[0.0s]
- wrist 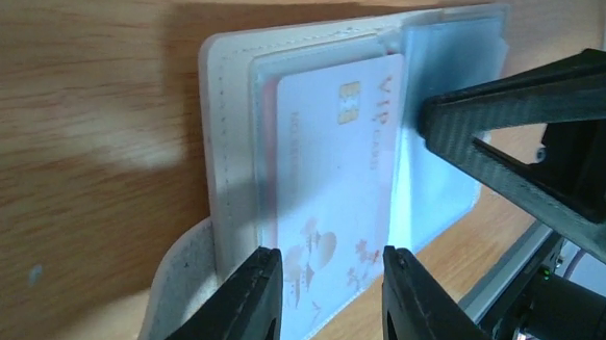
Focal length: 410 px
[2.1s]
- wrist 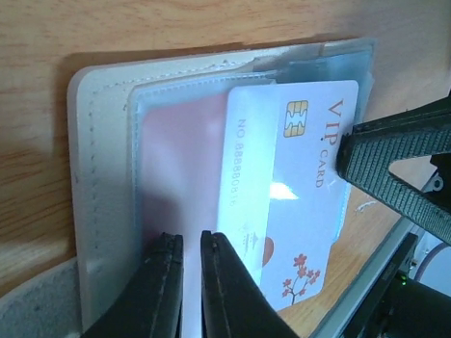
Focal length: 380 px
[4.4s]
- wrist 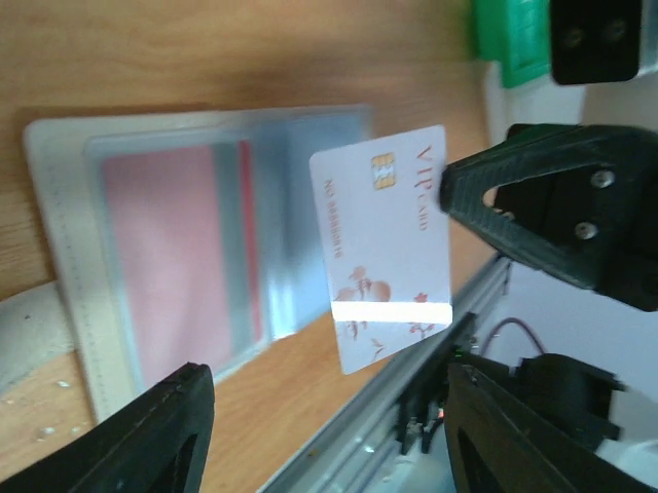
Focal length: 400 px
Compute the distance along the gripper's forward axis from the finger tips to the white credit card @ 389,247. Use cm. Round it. about 6 centimeters
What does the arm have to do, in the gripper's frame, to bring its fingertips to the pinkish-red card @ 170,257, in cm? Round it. left 5 centimeters, up 1 centimeter and forward 4 centimeters
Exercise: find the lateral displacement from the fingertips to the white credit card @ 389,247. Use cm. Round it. right 2 centimeters
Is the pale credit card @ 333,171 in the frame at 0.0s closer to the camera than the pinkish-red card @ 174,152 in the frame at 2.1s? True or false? false
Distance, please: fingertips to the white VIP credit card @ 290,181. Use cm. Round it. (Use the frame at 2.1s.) about 4 centimeters
